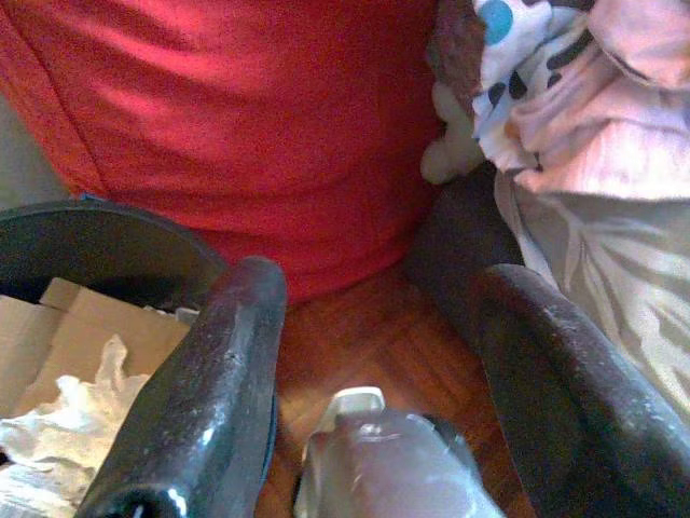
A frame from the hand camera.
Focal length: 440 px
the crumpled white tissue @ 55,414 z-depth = 0.382 meters
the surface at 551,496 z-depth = 0.070 meters
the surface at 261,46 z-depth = 0.301 meters
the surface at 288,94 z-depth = 0.350 meters
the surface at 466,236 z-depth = 0.473 meters
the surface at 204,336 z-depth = 0.067 meters
